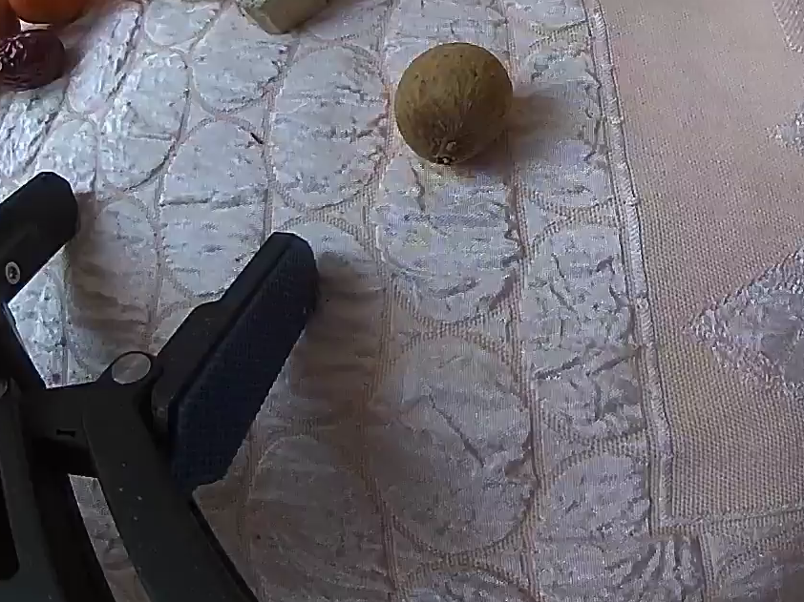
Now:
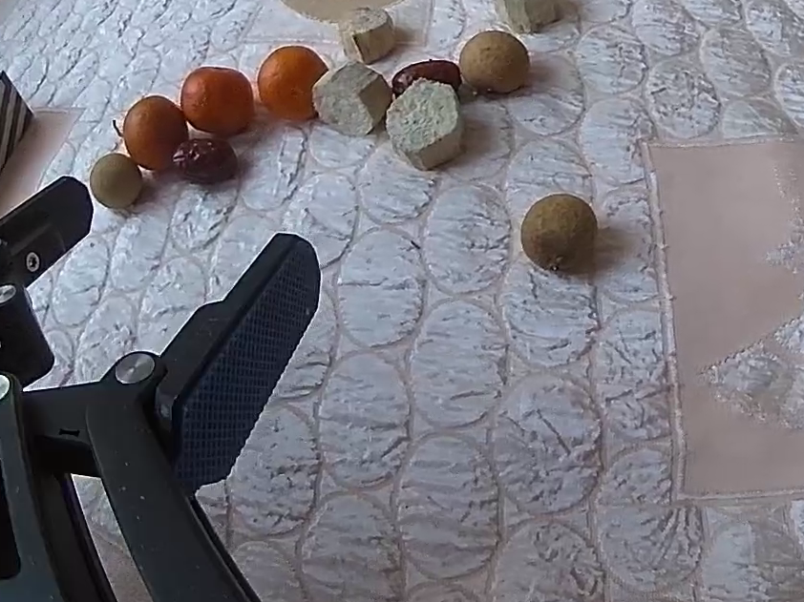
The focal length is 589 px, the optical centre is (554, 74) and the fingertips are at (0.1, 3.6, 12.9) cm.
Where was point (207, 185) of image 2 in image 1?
[34, 89]
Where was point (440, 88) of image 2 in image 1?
out of view
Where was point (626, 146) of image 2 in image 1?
out of view
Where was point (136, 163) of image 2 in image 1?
out of view
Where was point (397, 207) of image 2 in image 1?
[236, 86]
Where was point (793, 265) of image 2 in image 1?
out of view
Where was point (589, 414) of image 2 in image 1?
[512, 401]
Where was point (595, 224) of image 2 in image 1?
[509, 90]
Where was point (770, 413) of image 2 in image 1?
[798, 382]
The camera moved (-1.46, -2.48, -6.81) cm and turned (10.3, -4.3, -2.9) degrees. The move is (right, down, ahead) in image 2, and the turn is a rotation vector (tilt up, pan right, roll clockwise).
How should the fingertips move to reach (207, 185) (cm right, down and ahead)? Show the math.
In image 1: (34, 89)
Lens distortion: too large to triangulate
Depth: about 21.6 cm
Right of the camera: about -14.7 cm
Down from the camera: about 4.7 cm
Offset = (right, down, depth) - fingertips = (-14.7, 4.7, 21.6) - (0.1, 3.6, 12.9) = (-14.8, 1.1, 8.7) cm
Between the fingers? no
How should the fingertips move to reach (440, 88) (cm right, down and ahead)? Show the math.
In image 1: out of view, so can't triangulate
Depth: about 22.8 cm
Right of the camera = (x - centre x) * depth / focal length = (440 - 554) * 22.8 / 589 = -4.4 cm
Down from the camera = (y - centre y) * depth / focal length = (88 - 74) * 22.8 / 589 = 0.5 cm
Offset = (right, down, depth) - fingertips = (-4.4, 0.5, 22.8) - (0.1, 3.6, 12.9) = (-4.5, -3.1, 9.9) cm
Between the fingers? no
